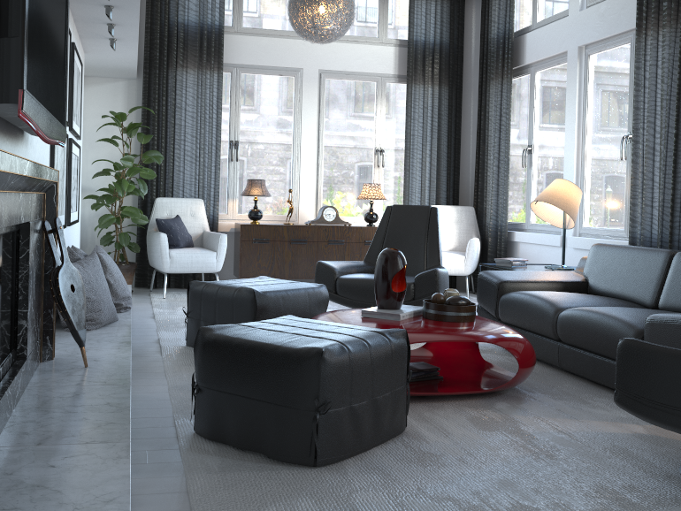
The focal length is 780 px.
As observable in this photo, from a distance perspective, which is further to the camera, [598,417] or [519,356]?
[519,356]

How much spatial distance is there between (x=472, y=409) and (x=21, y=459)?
1799mm

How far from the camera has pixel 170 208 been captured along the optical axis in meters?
6.81

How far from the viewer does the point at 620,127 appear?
18.6 feet

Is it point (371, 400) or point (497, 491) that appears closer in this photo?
point (497, 491)

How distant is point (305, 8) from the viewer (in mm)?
5645

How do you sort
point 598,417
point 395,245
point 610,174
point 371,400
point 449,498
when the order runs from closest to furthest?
point 449,498 < point 371,400 < point 598,417 < point 395,245 < point 610,174

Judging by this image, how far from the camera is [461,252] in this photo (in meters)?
7.26

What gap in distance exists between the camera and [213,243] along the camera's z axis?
6.60m

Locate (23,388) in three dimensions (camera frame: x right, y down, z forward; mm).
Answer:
(-1062, 445, 2613)

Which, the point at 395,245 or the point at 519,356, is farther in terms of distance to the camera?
the point at 395,245

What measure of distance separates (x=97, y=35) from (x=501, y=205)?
3804mm

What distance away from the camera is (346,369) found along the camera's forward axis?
2496 mm

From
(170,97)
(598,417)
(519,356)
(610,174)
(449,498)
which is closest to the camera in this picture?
(449,498)

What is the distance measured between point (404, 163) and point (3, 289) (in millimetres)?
5476

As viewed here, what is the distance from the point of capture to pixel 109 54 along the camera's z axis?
5755mm

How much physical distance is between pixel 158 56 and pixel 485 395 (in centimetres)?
475

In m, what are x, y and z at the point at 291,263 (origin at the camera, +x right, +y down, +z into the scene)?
(-0.44, 0.07, 6.95)

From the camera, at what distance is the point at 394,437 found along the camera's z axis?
2770 mm

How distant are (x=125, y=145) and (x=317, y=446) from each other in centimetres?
517

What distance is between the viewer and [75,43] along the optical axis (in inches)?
191

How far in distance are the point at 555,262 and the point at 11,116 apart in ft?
16.7

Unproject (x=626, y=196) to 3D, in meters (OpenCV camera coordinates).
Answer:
(2.00, -0.42, 5.57)
